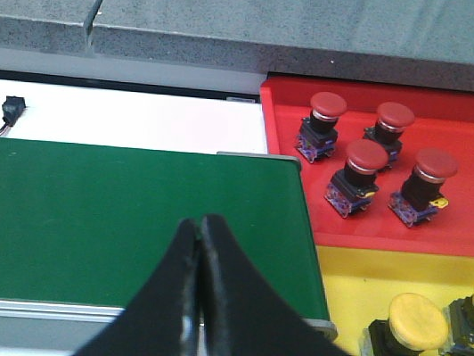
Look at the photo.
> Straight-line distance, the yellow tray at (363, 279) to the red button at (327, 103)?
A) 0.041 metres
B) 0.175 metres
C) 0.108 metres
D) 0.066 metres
B) 0.175 metres
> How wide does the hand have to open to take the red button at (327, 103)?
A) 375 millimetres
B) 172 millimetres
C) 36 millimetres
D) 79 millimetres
C) 36 millimetres
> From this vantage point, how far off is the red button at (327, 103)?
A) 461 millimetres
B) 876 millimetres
A) 461 millimetres
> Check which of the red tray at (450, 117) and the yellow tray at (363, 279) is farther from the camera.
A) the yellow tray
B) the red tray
B) the red tray
